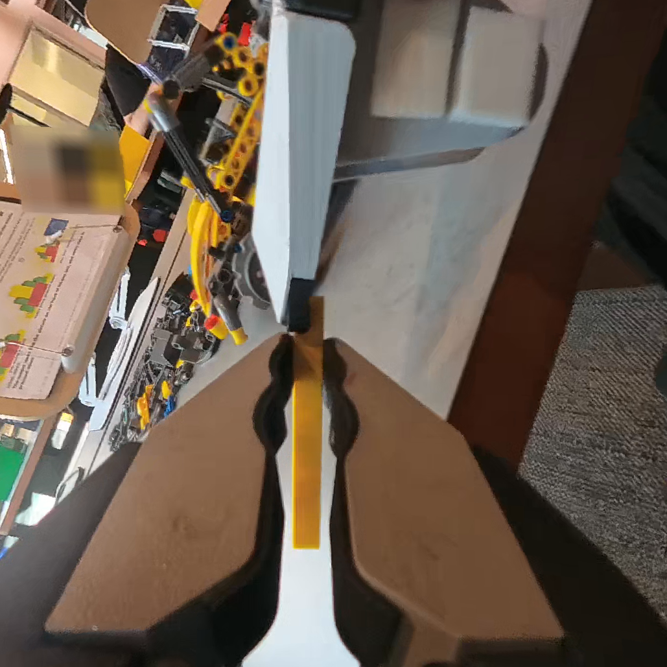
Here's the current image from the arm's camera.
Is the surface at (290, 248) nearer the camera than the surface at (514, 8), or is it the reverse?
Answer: The surface at (290, 248)
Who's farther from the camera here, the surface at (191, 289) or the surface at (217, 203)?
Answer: The surface at (191, 289)
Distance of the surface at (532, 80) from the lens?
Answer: 116mm
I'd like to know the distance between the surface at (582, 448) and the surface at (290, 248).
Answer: 870mm
